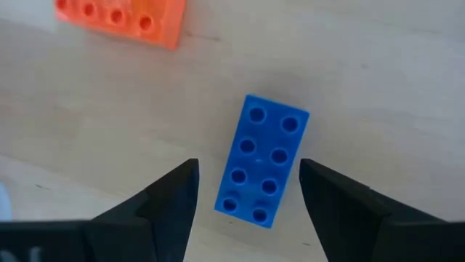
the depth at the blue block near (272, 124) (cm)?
11.4

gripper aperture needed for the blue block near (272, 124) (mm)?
31

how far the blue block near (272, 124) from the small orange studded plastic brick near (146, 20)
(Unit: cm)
8.6

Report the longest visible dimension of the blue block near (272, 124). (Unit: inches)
2.4

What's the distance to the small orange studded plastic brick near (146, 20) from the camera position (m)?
0.125

